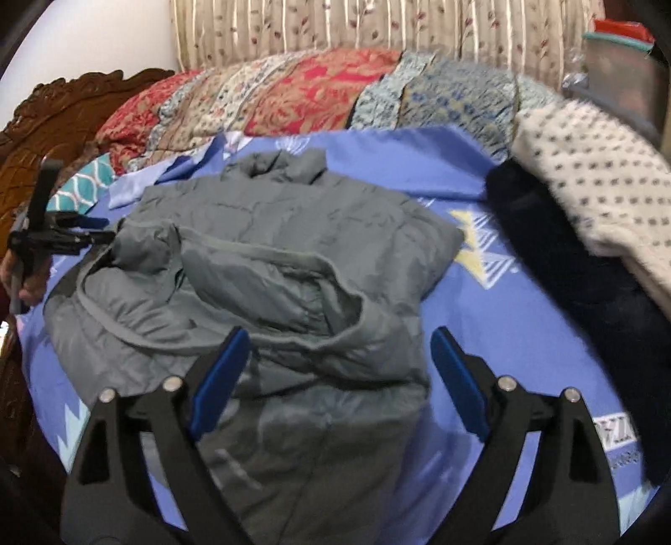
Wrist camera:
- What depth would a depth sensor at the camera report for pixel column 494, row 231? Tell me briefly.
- About 11.4 inches.
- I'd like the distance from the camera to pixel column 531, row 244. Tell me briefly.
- About 9.1 inches from the camera.
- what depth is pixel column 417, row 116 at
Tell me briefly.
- 15.4 inches, roughly.
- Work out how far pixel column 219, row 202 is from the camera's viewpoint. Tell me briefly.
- Roughly 11.9 inches.
